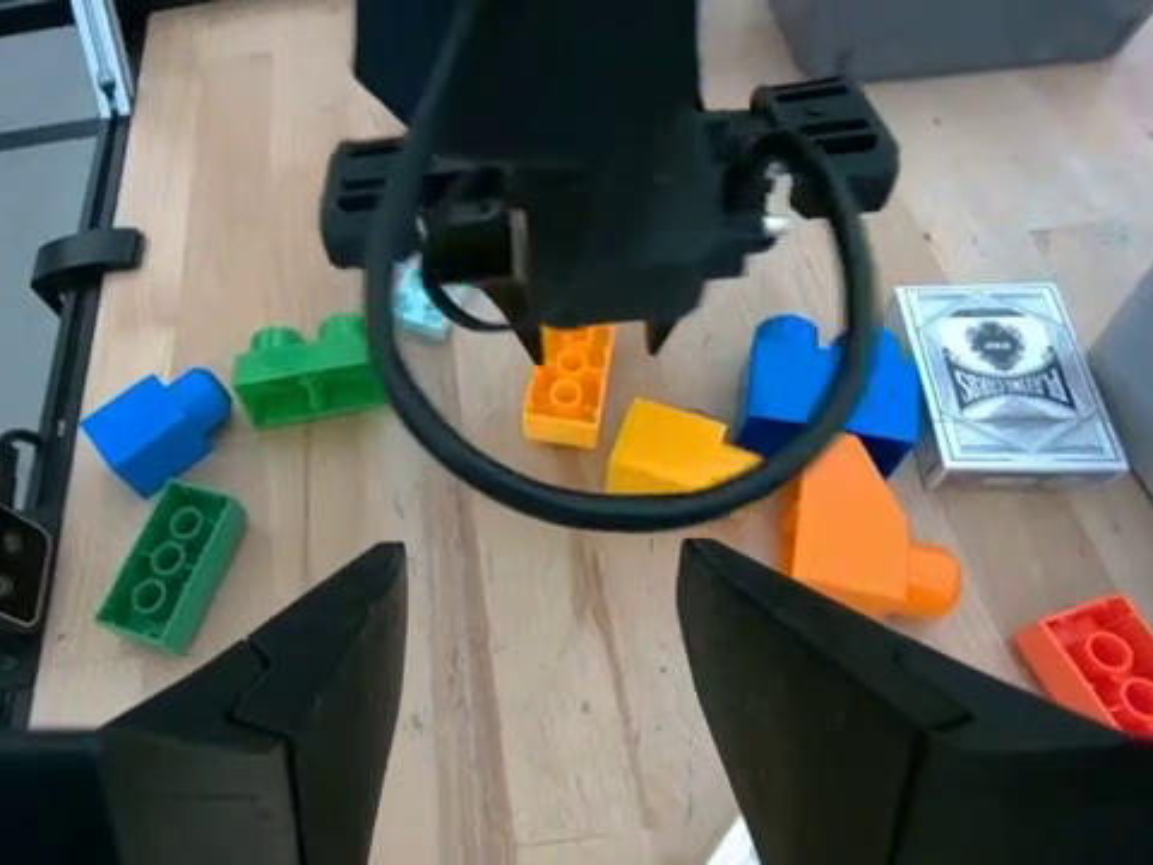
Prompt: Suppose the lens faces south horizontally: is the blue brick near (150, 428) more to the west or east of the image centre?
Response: East

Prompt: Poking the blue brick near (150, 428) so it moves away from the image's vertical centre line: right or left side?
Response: Right

